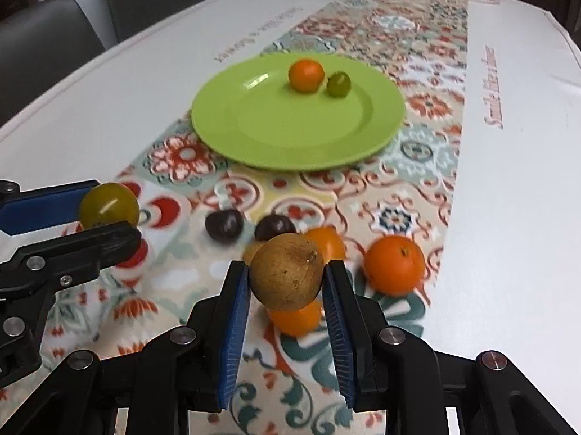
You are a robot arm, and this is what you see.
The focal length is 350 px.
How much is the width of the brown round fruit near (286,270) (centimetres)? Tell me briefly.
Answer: The brown round fruit near (286,270) is roughly 2.4 centimetres across.
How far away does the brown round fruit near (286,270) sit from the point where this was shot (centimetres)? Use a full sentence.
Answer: The distance from the camera to the brown round fruit near (286,270) is 10.8 centimetres.
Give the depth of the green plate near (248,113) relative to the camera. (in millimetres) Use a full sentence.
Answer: Measured from the camera, the green plate near (248,113) is 361 millimetres away.
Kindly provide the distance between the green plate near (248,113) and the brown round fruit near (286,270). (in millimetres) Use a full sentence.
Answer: The distance of the green plate near (248,113) from the brown round fruit near (286,270) is about 274 millimetres.
